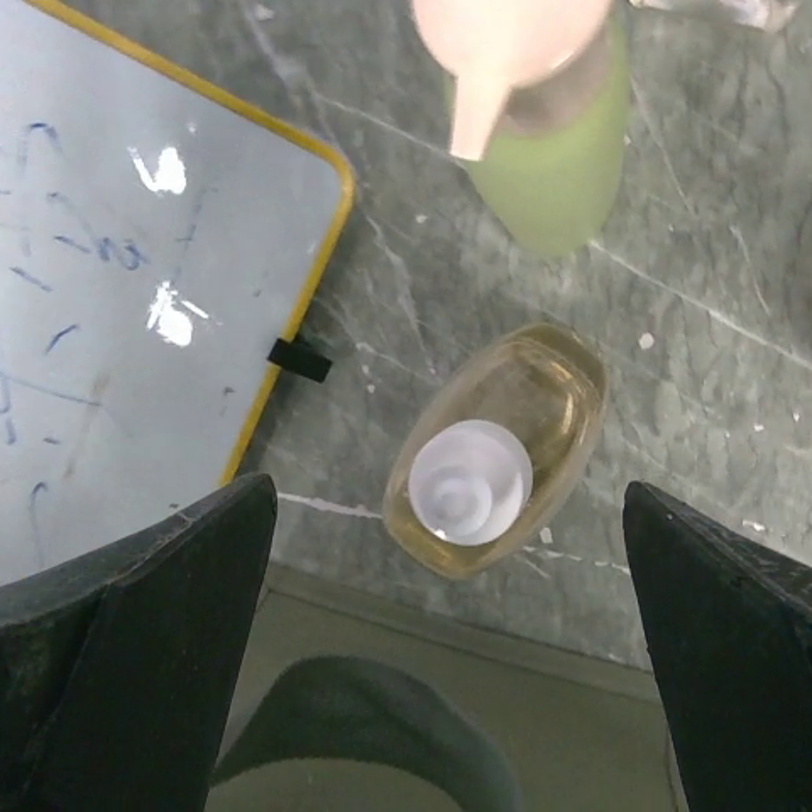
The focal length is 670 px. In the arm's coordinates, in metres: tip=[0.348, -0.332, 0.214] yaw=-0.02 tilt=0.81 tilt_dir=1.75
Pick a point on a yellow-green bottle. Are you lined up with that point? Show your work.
Yellow-green bottle: pixel (540, 66)
Spot straight below the gripper: (467, 486)
Gap right in the image ≈ 0.016 m
Gap up in the image ≈ 0.098 m
Image right, in the arm's axes = (cos(yaw), sin(yaw)) = (cos(-0.02), sin(-0.02)) = (1.000, -0.020)
Image up, in the arm's axes = (-sin(yaw), cos(yaw)) = (0.020, 1.000)
Move = gap right · image right + gap up · image up = 0.016 · (1.000, -0.020) + 0.098 · (0.020, 1.000) = (0.018, 0.098) m
New position = tip + move = (0.348, -0.332) + (0.018, 0.098) = (0.366, -0.234) m
Length of the move = √(0.018² + 0.098²) = 0.100 m
Lined up (within 0.02 m)? 0.100 ≥ 0.02, so no
